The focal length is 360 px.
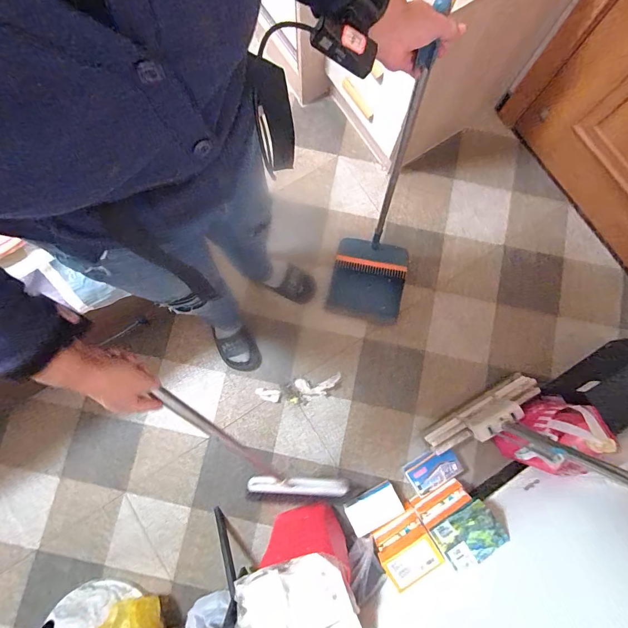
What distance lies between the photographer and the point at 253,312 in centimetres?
123.1

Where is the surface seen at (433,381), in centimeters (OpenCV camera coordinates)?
(41.2, 23.0, 123.8)

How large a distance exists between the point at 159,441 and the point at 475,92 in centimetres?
157.6

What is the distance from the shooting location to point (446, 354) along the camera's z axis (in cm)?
126.4

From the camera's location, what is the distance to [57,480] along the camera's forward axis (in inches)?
45.15

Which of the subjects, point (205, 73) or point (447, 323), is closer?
point (205, 73)

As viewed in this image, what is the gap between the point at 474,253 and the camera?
1.306 meters

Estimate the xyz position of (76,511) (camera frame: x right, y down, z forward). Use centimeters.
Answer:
(-74.6, 62.0, 113.3)

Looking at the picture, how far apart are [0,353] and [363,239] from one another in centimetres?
109.5

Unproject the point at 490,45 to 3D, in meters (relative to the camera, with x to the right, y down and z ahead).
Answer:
(0.507, -0.771, 1.038)

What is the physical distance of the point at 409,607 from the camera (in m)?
0.920

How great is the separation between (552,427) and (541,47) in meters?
1.074

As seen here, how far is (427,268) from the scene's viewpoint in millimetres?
1268

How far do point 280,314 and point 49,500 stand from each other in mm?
929

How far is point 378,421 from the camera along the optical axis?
117.4 centimetres

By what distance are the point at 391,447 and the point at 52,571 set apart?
1.095m

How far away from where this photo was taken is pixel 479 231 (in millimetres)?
1317

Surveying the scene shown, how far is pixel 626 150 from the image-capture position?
1067mm

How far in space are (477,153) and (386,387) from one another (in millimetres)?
1006

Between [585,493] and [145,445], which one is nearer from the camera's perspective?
[585,493]

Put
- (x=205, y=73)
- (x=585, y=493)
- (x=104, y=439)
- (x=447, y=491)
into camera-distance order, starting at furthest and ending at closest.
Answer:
(x=104, y=439) → (x=447, y=491) → (x=585, y=493) → (x=205, y=73)

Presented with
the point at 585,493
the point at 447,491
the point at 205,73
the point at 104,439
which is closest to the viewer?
the point at 205,73
